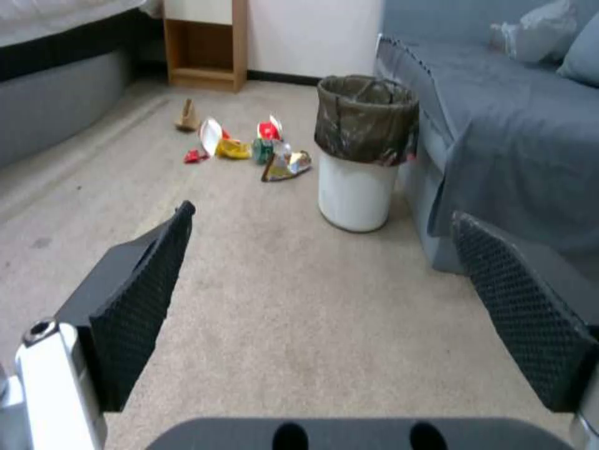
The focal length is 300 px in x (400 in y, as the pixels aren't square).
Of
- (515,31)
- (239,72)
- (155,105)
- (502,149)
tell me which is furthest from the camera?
(239,72)

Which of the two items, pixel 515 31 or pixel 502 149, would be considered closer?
pixel 502 149

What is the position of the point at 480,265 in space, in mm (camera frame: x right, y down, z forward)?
(63, 11, 106)

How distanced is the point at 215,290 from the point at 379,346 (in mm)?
329

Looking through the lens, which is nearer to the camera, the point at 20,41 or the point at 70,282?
the point at 70,282

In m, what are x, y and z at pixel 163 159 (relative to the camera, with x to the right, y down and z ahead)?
(-0.471, -0.166, 1.034)

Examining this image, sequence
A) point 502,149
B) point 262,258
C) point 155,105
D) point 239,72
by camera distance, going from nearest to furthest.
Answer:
1. point 502,149
2. point 262,258
3. point 155,105
4. point 239,72

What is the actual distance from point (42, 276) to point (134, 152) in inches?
20.95

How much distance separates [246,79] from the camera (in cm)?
192.7

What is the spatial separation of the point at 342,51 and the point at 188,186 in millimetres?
1362

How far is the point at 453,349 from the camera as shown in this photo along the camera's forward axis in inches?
21.77

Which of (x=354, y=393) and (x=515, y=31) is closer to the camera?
(x=354, y=393)

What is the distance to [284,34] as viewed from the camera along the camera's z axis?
187.4 centimetres

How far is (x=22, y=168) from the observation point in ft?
2.98

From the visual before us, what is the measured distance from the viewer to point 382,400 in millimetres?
470

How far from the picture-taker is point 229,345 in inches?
20.54

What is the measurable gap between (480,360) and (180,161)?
946 mm

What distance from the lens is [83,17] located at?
1.09 m

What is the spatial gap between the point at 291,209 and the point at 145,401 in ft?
1.72

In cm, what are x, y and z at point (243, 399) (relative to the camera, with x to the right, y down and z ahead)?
(-8.7, 19.8, 45.5)

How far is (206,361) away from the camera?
0.50 m

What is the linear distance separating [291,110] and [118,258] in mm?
1536

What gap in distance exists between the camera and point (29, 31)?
89.6 centimetres
